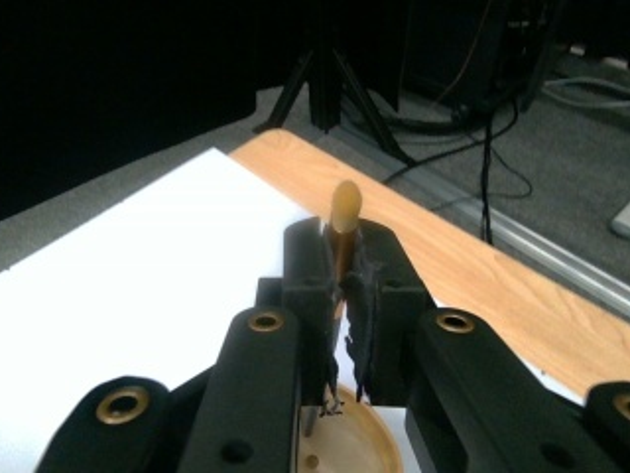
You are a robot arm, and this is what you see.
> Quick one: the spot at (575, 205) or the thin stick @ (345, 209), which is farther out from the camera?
Between the thin stick @ (345, 209) and the spot at (575, 205), the object deeper in the scene is the spot at (575, 205).
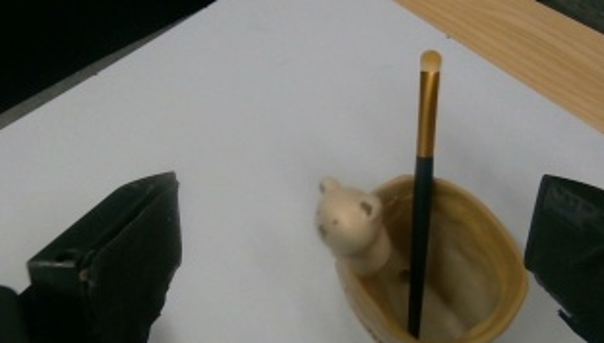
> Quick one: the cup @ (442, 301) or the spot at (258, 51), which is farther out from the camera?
Between the spot at (258, 51) and the cup @ (442, 301), the object deeper in the scene is the spot at (258, 51).
